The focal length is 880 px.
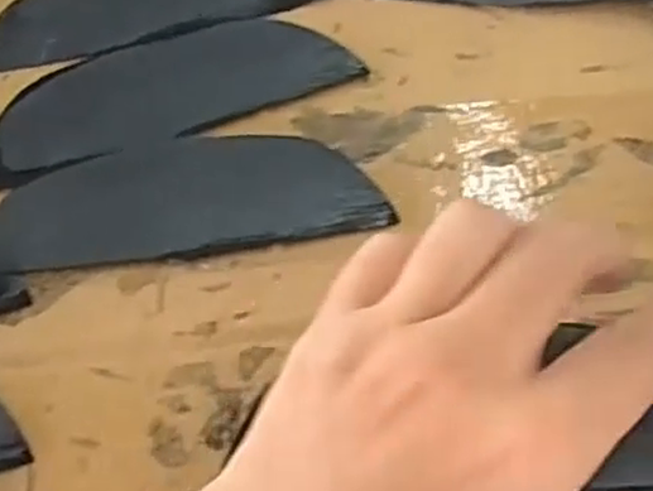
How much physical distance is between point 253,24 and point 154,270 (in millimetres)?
109

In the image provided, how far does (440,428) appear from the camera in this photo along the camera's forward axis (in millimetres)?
181

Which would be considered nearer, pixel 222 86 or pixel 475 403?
pixel 475 403

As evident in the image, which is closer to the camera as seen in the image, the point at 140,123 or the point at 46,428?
the point at 46,428

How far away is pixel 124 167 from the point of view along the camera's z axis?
31.3 cm

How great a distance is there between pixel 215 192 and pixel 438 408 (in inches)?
5.94

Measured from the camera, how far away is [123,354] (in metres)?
0.28

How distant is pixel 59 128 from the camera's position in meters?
0.32

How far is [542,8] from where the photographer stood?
1.131 ft

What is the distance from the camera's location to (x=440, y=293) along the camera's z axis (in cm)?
19.9

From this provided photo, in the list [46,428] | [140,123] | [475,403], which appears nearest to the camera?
[475,403]

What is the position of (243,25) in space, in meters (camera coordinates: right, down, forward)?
(-0.033, -0.087, 0.341)

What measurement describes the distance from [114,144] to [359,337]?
15.5 cm

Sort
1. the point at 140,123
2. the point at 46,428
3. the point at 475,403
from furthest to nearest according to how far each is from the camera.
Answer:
the point at 140,123 → the point at 46,428 → the point at 475,403

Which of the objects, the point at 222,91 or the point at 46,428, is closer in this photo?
the point at 46,428

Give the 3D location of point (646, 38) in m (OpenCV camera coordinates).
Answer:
(0.124, -0.080, 0.341)

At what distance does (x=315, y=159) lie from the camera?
1.034 feet

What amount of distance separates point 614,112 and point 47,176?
206 millimetres

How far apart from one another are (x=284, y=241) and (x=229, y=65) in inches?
3.03

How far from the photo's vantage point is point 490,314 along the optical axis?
19.4 cm

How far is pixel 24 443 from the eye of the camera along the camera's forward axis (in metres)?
0.27

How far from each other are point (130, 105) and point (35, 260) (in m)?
0.07

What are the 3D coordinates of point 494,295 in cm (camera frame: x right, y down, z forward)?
(3.7, 1.1, 19.7)
